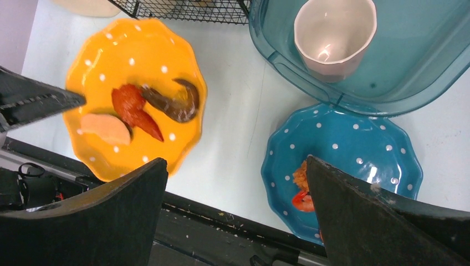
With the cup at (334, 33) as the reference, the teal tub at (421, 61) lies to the right in the picture.
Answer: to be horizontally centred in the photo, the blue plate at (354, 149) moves left.
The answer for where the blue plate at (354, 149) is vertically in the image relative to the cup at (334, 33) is down.
